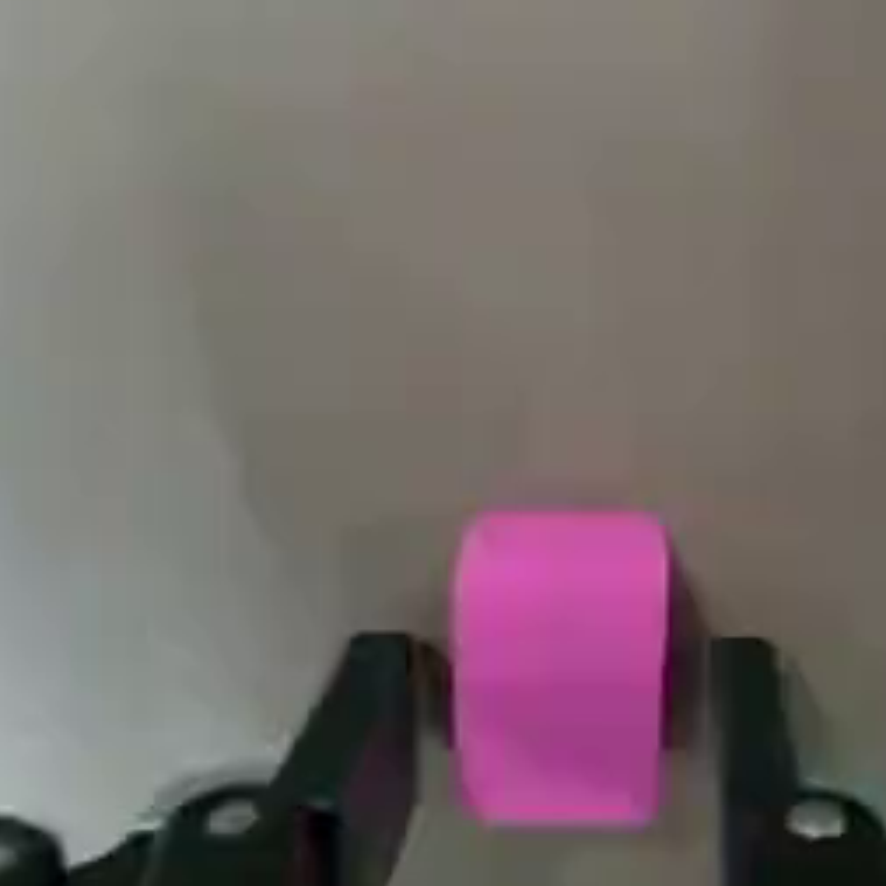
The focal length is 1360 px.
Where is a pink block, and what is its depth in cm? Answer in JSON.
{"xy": [555, 593], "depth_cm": 14.6}
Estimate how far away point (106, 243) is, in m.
0.153
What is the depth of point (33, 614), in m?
0.163
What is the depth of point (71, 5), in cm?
14.7
